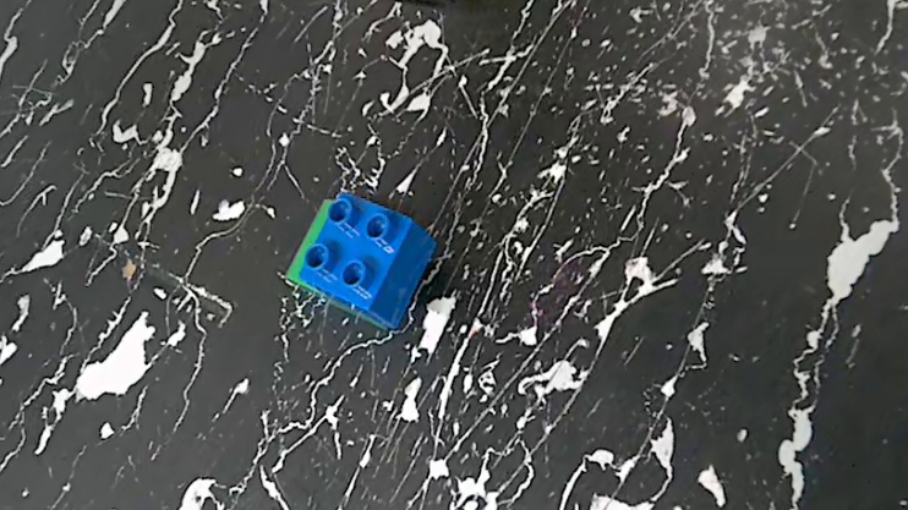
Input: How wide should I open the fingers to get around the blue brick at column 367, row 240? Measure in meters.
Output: The blue brick at column 367, row 240: about 0.045 meters.
